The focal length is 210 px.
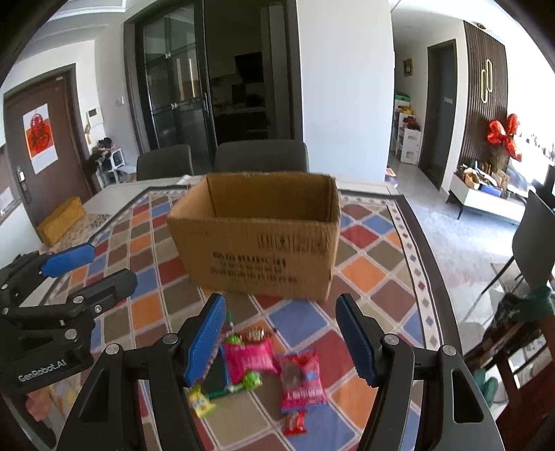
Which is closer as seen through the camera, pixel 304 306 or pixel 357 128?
pixel 304 306

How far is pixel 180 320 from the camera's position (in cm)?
30.3

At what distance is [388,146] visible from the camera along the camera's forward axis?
1.21 metres

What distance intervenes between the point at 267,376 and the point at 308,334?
0.08m

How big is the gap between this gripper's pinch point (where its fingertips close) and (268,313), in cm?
20.0

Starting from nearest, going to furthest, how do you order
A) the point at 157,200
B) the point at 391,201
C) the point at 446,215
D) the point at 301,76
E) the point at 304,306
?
the point at 304,306, the point at 391,201, the point at 157,200, the point at 301,76, the point at 446,215

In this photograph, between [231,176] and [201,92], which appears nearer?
[231,176]

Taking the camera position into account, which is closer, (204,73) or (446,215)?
(204,73)

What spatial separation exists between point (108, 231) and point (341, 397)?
74.4 centimetres

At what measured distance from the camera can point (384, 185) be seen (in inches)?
25.43

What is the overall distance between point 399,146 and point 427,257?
11.388ft

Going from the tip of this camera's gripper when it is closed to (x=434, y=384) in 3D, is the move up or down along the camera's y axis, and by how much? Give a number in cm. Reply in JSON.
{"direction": "down", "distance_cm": 2.1}

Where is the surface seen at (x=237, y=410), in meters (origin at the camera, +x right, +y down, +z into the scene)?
(-0.052, 0.210, 0.196)

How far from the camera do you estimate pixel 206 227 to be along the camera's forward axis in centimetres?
25.6

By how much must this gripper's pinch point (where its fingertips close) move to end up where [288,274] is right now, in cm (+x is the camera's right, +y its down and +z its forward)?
(1.0, 1.2, 15.7)

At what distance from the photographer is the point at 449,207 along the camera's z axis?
6.118ft

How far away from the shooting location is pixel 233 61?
2529 mm

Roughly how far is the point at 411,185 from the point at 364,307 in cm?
261.6

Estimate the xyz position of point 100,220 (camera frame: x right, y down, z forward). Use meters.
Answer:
(-0.684, -0.070, 0.598)

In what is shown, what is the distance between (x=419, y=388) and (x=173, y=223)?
15.87 inches

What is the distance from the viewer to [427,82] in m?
1.94

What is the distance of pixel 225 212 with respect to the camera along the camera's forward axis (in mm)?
413

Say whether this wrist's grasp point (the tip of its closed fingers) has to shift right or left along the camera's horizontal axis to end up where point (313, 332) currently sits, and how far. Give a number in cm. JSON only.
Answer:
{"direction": "right", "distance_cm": 4.6}

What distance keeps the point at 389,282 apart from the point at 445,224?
1.93 metres

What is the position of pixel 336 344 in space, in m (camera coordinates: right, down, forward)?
(0.077, 0.146, 0.264)

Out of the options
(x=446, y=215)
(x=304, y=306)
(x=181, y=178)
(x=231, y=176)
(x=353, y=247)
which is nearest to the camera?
(x=304, y=306)

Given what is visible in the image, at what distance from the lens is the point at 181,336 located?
79mm
